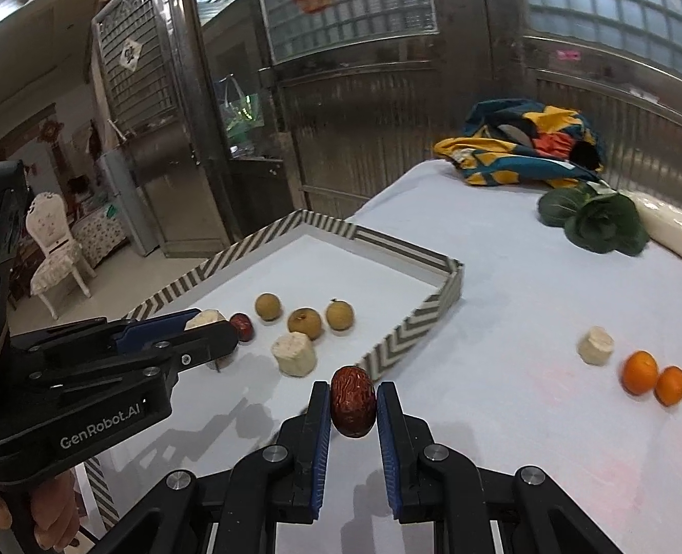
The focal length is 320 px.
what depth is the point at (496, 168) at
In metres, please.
0.441 meters
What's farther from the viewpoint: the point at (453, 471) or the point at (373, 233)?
The point at (373, 233)
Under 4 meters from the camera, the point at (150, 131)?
Yes
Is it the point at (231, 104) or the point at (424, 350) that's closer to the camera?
The point at (424, 350)
